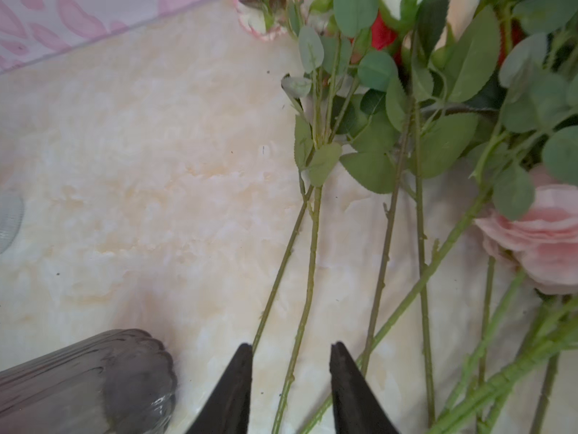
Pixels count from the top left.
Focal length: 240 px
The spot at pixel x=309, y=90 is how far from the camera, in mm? The camera is 208 mm from the spot at pixel x=309, y=90.
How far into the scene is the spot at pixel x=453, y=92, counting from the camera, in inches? Around 7.0 in.
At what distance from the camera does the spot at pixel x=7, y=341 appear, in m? Approximately 0.277 m.
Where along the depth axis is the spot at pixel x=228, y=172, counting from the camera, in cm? Maybe 25.3 cm.
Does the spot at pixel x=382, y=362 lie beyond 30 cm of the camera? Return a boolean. False
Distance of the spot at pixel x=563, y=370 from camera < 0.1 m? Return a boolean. False
